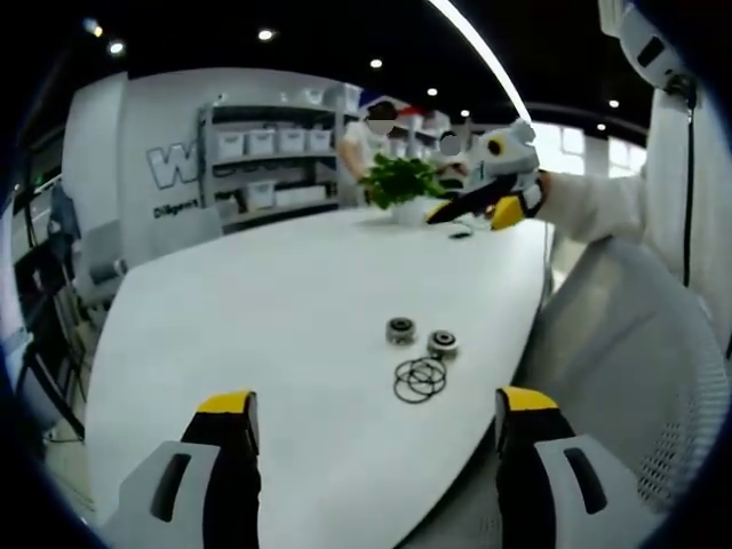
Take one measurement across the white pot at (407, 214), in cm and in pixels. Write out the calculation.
Physical size ≈ 14.4 cm
Edge pixels: (393, 220), (425, 209)
Size in pixels = sqrt((425 - 393)^2 + (220 - 209)^2) = 34 px
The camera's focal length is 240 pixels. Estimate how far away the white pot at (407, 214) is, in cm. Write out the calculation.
Distance from the camera = focal length * physical size / size in pixels = 240 * 14.4 / 34 = 101.6 cm
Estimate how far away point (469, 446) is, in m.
0.172
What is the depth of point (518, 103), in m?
2.781
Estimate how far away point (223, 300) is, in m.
0.428
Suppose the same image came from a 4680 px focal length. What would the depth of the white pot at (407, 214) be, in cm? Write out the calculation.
Distance from the camera = focal length * physical size / size in pixels = 4680 * 14.4 / 34 = 1982.1 cm
